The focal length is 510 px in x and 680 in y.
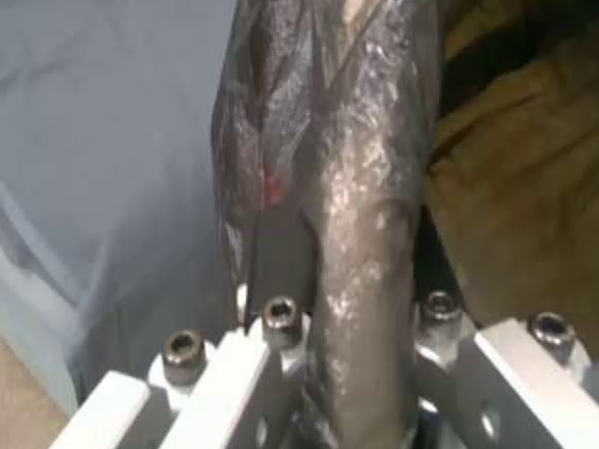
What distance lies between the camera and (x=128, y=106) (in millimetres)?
444

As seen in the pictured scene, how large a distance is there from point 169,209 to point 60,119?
0.137m

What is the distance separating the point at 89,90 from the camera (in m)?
0.460

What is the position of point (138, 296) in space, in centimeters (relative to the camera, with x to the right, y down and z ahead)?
(-11.3, 3.7, 35.4)

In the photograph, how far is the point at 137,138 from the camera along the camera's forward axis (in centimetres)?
41.4

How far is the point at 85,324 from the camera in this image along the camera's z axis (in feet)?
1.141

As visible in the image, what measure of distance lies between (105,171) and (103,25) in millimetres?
225

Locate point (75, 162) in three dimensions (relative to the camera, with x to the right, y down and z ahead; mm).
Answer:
(-177, -37, 392)

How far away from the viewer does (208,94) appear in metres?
0.464

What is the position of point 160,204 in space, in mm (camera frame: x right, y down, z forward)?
(-103, -11, 370)

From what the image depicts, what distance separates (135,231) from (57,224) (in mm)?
62

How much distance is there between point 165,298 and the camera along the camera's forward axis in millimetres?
367

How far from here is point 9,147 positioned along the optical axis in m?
0.402

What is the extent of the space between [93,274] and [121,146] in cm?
9.2

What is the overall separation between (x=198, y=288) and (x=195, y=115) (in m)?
0.120

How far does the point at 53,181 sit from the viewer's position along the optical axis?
37.8cm

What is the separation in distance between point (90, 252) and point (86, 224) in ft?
0.051

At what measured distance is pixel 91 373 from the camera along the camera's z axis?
0.358 meters
